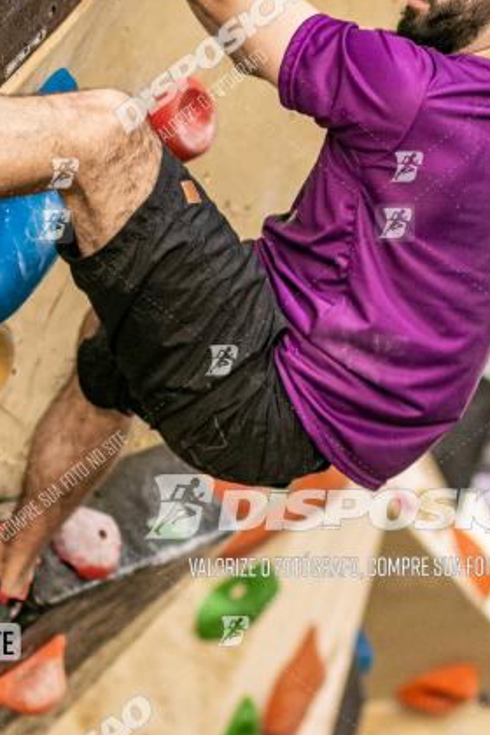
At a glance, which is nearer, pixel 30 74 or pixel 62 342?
pixel 30 74

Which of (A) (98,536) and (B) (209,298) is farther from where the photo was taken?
(A) (98,536)

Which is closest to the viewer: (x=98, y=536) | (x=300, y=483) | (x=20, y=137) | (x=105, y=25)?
(x=20, y=137)

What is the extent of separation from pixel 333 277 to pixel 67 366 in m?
0.79

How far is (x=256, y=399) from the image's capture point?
9.11 ft

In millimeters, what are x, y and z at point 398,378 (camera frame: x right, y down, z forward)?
(241, 17, 2798)

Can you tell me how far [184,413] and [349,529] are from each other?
233 cm

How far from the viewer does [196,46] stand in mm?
3193

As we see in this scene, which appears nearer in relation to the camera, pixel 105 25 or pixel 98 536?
pixel 105 25

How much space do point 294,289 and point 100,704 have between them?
71.7 inches

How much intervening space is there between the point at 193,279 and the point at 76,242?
0.19m

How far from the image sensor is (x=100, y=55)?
120 inches

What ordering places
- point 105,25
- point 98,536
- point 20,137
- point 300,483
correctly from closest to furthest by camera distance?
point 20,137 < point 105,25 < point 98,536 < point 300,483

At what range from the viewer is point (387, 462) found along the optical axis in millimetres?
2926

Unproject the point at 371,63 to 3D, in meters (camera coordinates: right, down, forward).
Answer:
(0.19, -0.45, 2.59)

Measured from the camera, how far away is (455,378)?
284cm

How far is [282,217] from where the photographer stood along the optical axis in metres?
2.94

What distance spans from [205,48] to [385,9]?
0.56 m

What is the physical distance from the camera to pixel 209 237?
8.74 ft

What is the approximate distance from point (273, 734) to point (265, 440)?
2235mm

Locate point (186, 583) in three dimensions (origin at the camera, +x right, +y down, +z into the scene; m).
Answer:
(-0.15, 0.53, 4.35)

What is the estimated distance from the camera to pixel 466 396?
2.91m

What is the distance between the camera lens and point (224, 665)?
460 cm
